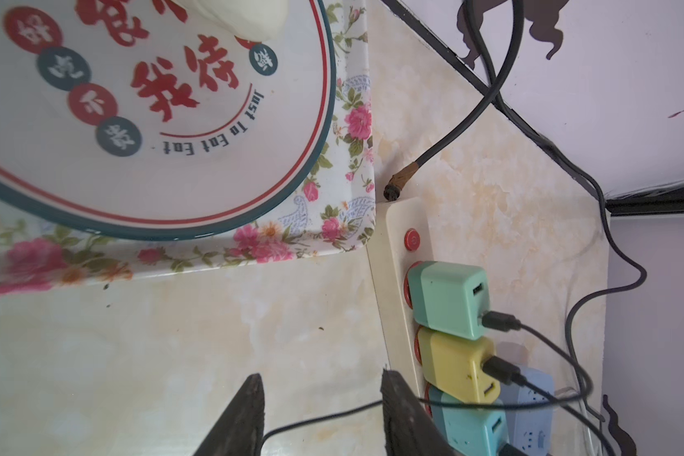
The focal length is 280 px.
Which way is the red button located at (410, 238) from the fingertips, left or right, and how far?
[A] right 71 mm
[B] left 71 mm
A
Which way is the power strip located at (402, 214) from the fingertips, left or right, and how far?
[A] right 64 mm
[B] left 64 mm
A
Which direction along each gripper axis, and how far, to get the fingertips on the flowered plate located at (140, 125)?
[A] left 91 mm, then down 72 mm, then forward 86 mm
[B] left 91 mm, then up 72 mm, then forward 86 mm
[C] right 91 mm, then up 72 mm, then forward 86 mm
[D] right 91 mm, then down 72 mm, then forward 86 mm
B
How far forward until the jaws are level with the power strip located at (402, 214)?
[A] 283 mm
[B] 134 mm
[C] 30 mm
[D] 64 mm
B
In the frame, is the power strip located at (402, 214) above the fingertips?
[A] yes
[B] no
A
